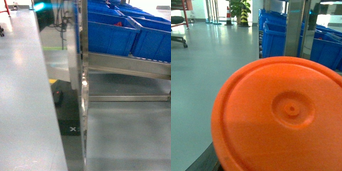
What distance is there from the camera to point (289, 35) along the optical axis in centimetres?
67.0

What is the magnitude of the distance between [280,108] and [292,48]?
0.674 metres

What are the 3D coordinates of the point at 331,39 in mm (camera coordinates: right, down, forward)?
(508, -314, 969)

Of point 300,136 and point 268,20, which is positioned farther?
point 268,20

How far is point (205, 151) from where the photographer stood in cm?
7.9

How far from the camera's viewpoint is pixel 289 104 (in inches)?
2.95

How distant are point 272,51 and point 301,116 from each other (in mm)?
775

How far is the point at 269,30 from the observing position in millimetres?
756

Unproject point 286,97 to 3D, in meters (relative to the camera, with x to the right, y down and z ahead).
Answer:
(0.016, 0.006, 0.077)

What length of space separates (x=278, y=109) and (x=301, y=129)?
1.5 centimetres

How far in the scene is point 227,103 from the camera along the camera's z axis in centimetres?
7.5

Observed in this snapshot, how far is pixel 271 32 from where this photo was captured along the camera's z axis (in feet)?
2.479

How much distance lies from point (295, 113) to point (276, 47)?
0.768 m

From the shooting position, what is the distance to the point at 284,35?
0.749 meters

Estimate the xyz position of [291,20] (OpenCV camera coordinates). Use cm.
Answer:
(15.3, -28.9, 63.6)

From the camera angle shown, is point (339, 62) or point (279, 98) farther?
point (339, 62)

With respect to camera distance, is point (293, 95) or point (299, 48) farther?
point (299, 48)

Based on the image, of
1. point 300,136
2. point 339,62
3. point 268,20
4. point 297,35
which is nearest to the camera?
point 300,136

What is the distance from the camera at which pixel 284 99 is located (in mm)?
77

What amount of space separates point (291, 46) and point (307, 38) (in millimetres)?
91

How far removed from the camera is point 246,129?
0.070m

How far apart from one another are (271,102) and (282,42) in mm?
756

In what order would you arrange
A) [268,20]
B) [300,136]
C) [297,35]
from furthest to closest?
[268,20]
[297,35]
[300,136]
